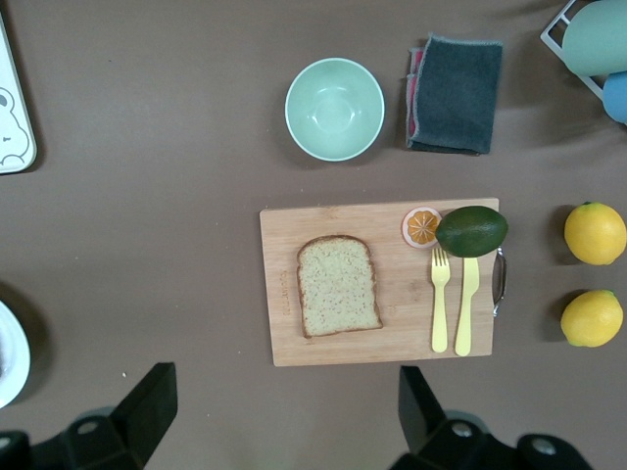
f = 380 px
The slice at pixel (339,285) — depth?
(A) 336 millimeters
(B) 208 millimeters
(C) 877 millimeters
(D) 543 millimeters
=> D
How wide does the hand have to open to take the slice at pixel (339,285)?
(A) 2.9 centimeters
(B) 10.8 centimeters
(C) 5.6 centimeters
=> B
